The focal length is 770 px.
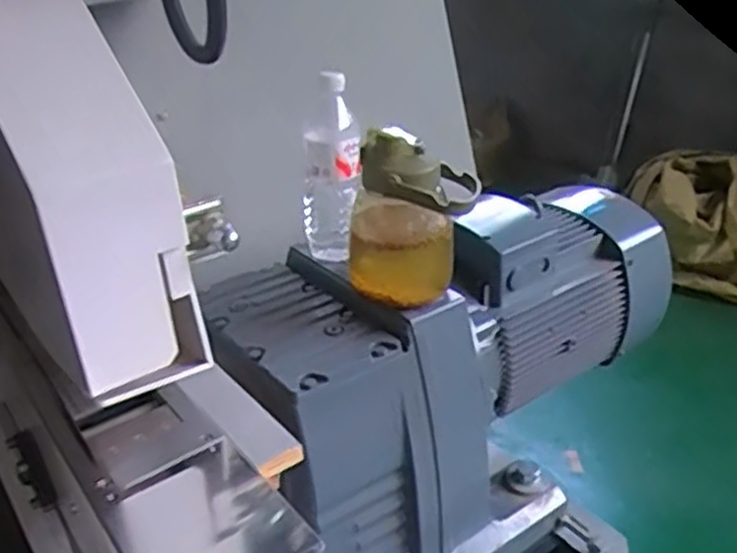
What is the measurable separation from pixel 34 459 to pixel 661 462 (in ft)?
4.798

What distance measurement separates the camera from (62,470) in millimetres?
1059

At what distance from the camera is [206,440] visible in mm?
752

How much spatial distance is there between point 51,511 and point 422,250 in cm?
70.0

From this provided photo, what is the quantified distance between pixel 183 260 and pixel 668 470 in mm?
1571

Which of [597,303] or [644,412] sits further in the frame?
[644,412]

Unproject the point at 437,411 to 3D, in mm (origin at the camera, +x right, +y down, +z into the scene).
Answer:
(79, 155, 885)

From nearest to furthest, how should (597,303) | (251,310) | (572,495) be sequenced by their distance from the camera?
(251,310) → (597,303) → (572,495)

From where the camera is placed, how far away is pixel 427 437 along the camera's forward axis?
0.887 m

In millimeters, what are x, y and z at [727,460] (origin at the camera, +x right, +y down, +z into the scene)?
(874, 448, 1871)

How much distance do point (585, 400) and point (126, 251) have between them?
142.5cm

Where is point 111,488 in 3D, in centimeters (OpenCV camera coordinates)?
(-22.0, 18.2, 66.0)

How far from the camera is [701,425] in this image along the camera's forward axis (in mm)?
1981

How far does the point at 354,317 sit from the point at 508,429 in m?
1.274

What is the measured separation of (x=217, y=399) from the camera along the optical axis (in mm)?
753

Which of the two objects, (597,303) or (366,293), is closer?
(366,293)

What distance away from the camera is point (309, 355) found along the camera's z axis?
0.822m

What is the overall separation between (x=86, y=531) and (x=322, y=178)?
666mm

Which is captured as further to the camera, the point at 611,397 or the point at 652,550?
the point at 611,397

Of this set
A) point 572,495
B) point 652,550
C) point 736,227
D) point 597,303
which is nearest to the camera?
point 597,303

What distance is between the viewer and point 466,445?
3.055 ft

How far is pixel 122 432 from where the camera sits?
750 millimetres

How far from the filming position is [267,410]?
0.770m
